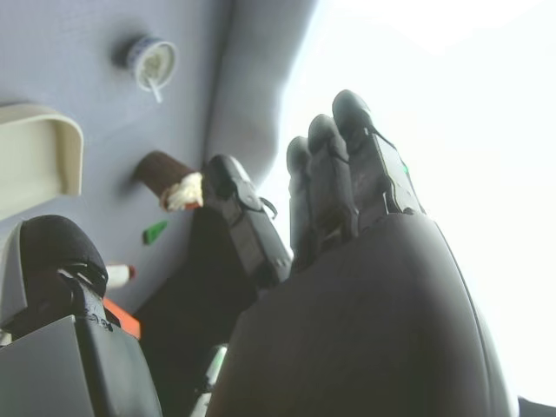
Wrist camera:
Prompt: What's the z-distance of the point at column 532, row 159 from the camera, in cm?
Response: 31.8 cm

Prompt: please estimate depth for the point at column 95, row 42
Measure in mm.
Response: 195 mm

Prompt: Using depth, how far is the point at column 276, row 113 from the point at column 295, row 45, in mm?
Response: 80 mm

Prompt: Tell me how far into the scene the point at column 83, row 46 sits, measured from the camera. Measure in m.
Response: 0.190 m

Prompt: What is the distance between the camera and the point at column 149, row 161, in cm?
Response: 33.3 cm

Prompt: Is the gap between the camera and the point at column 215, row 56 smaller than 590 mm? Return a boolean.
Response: True

